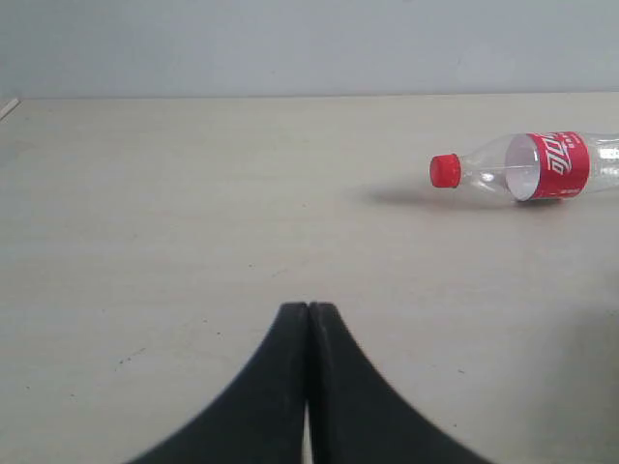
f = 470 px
| depth reading for pixel (x=24, y=217) | 456 mm |
| distance pixel (x=278, y=296) to pixel (x=399, y=444) | 307 mm |
| pixel (x=278, y=296) camera range | 365 mm |
| pixel (x=86, y=405) depth | 294 mm |
